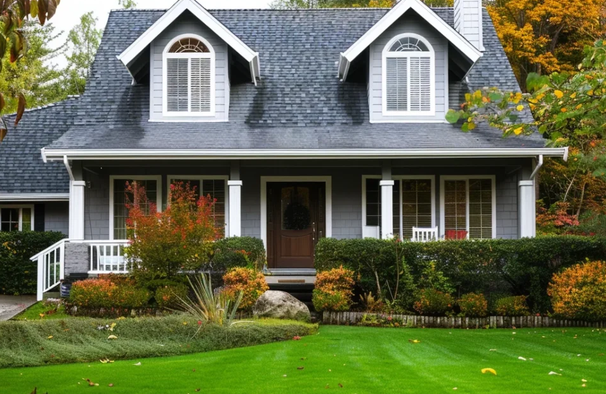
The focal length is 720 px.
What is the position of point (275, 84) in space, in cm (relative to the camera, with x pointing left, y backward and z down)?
(67, -1781, -276)

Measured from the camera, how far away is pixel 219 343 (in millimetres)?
10261

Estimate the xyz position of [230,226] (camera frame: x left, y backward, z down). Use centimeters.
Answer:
(153, -1521, 62)

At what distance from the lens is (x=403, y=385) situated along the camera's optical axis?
7.10 m

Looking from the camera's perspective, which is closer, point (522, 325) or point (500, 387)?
point (500, 387)

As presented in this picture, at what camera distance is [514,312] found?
13.2 m

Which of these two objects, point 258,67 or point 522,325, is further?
point 258,67

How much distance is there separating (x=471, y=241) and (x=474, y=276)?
65 cm

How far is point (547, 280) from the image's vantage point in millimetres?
13520

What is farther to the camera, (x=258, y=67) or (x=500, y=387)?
(x=258, y=67)

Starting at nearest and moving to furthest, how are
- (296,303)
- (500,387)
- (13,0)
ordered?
(13,0) < (500,387) < (296,303)

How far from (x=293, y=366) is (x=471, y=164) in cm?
872

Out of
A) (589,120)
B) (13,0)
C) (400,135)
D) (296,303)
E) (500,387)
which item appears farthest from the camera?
(400,135)

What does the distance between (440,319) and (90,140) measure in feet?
27.0

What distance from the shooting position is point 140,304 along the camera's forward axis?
13.4 m

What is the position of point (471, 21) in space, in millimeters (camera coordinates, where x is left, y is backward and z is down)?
(-4190, -18067, -4370)

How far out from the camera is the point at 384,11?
19.8 metres

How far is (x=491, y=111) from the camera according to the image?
16048 mm

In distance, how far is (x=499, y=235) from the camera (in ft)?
55.2

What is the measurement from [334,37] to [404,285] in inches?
327

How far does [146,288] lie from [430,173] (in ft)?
23.7

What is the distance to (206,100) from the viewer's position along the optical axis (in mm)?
16877

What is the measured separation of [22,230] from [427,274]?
34.8 ft
